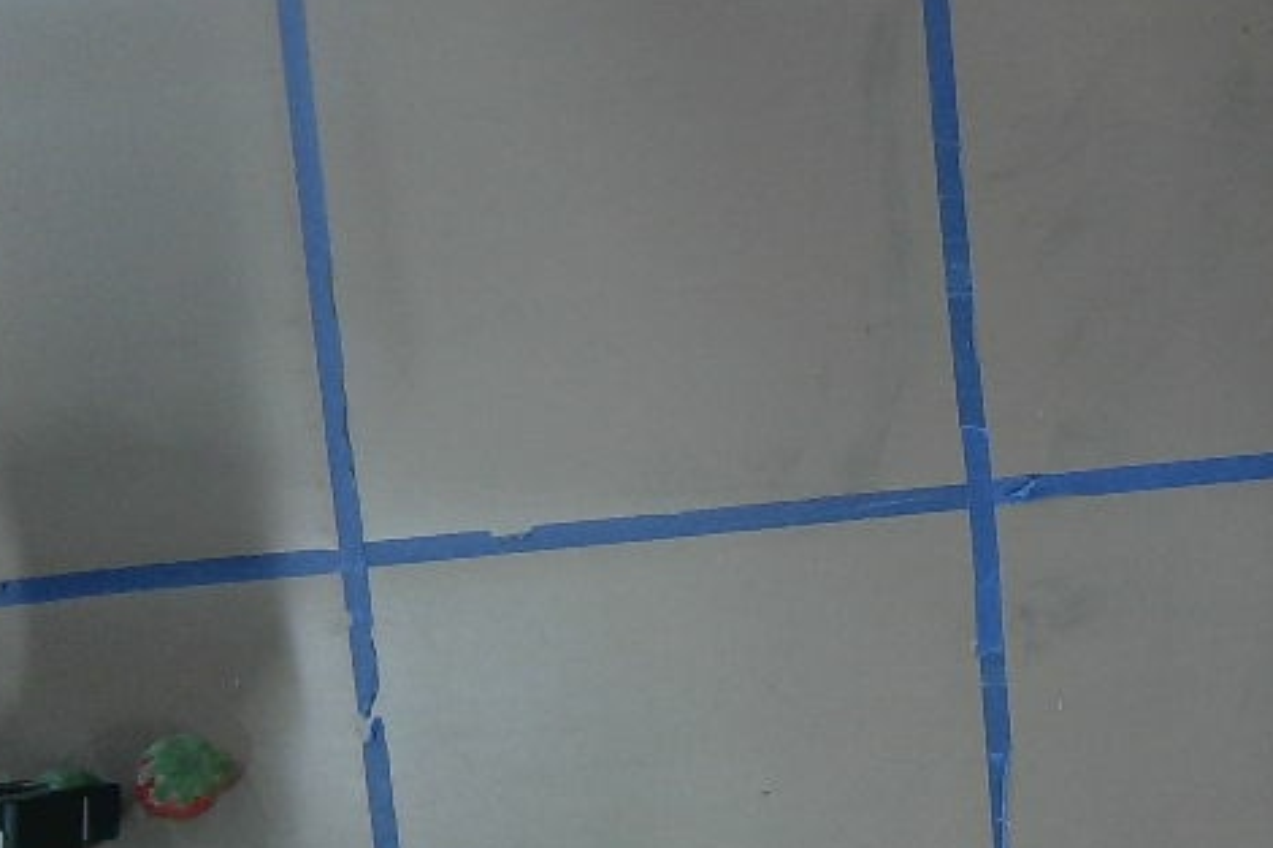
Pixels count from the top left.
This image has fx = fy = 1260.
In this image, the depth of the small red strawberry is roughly 18 inches.
